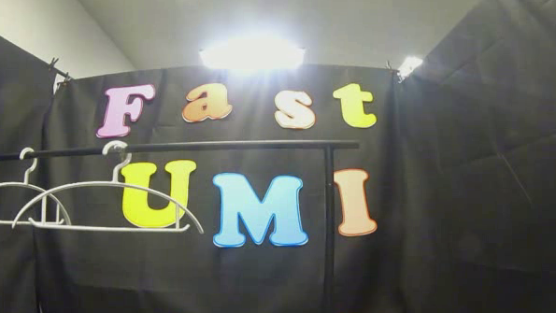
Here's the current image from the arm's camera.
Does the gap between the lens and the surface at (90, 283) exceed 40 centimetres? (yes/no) Yes
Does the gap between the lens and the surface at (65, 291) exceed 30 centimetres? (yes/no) Yes
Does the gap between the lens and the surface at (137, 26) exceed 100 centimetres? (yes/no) Yes
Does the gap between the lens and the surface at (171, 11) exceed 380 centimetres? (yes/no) No
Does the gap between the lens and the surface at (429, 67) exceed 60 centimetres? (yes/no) Yes
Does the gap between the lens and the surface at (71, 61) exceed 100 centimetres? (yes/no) Yes
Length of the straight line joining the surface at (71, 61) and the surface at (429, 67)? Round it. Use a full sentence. Measured point to point, the surface at (71, 61) and the surface at (429, 67) are 285 centimetres apart.
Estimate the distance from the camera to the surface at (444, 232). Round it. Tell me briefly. The depth of the surface at (444, 232) is 83 centimetres.
